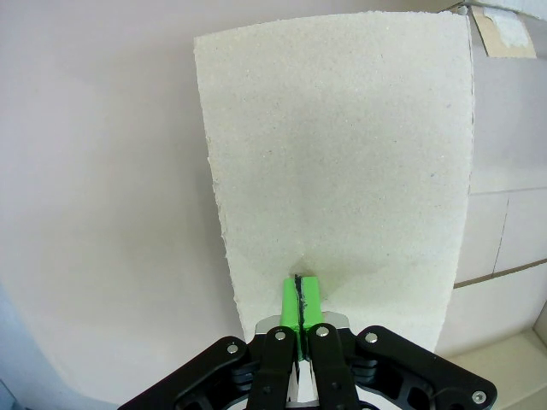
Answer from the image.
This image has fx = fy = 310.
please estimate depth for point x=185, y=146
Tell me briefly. Point x=185, y=146 is at a depth of 225 mm.
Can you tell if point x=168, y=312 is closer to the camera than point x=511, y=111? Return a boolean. False
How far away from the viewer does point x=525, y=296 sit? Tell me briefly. From the lens, point x=525, y=296 is about 275 mm away.
